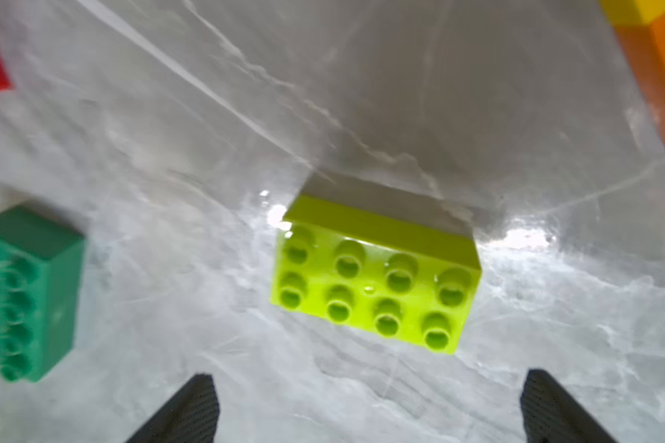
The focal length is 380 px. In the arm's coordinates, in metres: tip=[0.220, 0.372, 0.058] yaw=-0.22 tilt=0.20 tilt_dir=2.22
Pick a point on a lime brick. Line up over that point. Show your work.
Lime brick: pixel (372, 272)
Spot straight below the gripper: (375, 323)
Gap right in the image ≈ -0.002 m
Gap up in the image ≈ 0.017 m
Image right, in the arm's axes = (cos(yaw), sin(yaw)) = (cos(-0.22), sin(-0.22)) = (0.976, -0.218)
Image up, in the arm's axes = (-sin(yaw), cos(yaw)) = (0.218, 0.976)
Move = gap right × image right + gap up × image up = -0.002 × (0.976, -0.218) + 0.017 × (0.218, 0.976) = (0.002, 0.017) m
Target = tip + move = (0.220, 0.372) + (0.002, 0.017) = (0.222, 0.389) m
Length of the move = √(0.002² + 0.017²) = 0.017 m
Lined up before the move (within 0.02 m)? 0.017 < 0.02, so yes
